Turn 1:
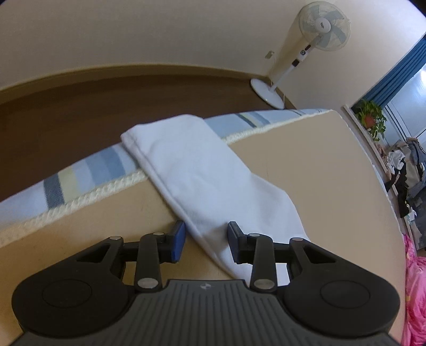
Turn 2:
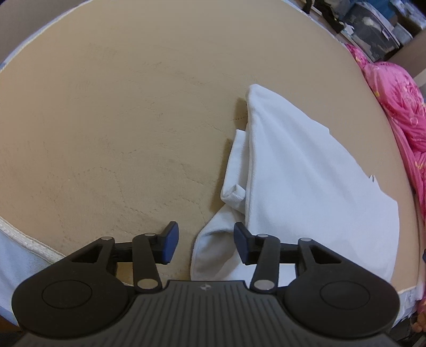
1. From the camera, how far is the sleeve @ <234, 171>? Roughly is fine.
20 cm
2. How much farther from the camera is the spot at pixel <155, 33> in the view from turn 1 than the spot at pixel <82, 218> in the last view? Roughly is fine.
69 cm
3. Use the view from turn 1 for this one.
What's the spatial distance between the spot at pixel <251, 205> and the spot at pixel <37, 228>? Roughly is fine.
20 cm
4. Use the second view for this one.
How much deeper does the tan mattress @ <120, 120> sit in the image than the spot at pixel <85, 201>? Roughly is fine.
4 cm
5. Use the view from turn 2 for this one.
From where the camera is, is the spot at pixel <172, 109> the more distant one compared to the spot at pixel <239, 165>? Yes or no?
yes
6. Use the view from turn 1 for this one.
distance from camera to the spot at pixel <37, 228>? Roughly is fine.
11 cm
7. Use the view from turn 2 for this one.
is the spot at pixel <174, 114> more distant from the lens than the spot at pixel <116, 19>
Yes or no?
no
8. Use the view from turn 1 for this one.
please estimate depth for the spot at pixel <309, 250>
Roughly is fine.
8 cm
